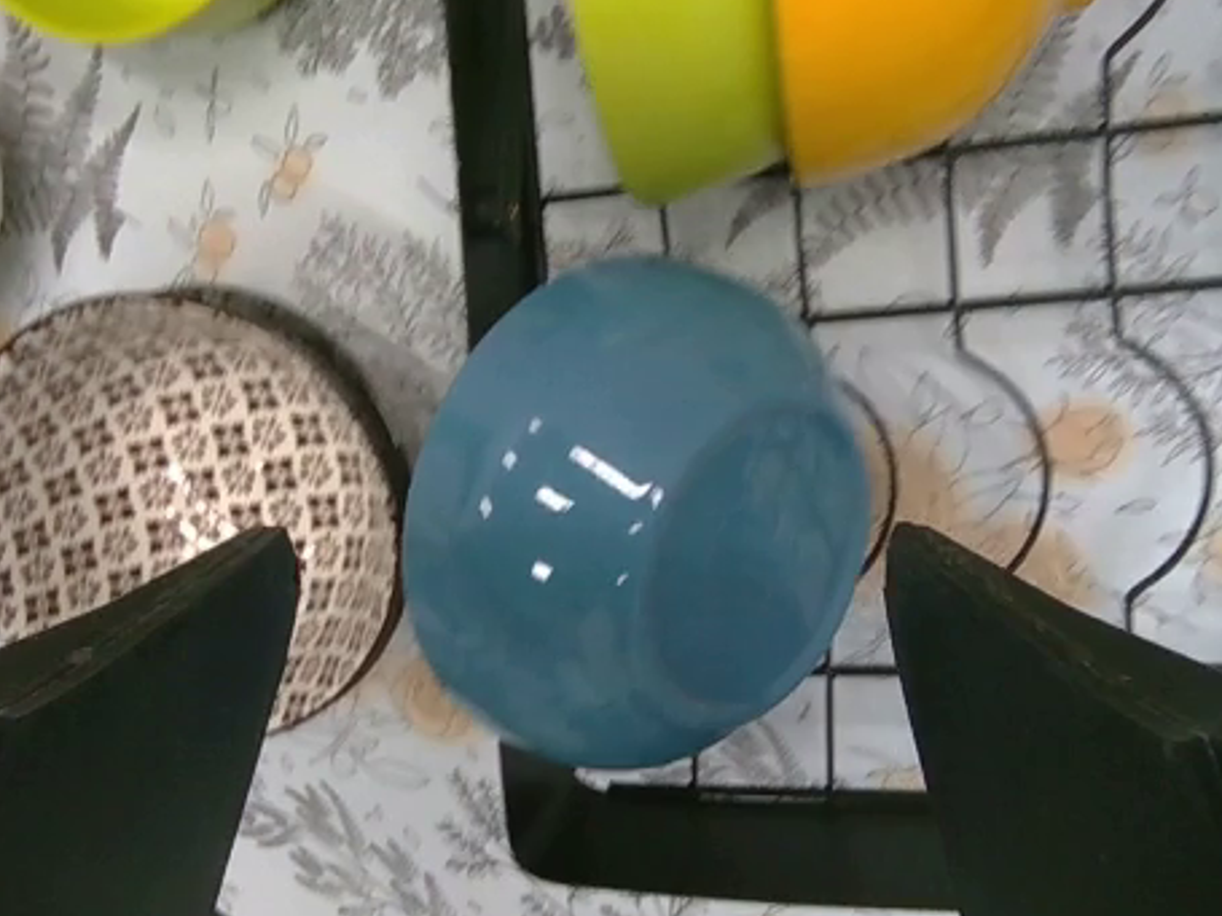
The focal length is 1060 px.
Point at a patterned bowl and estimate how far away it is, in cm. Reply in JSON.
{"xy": [141, 428], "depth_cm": 29.5}
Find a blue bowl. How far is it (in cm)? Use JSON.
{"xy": [640, 498], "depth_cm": 19.4}
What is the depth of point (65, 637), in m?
0.10
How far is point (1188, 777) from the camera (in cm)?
7.3
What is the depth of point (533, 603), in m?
0.20
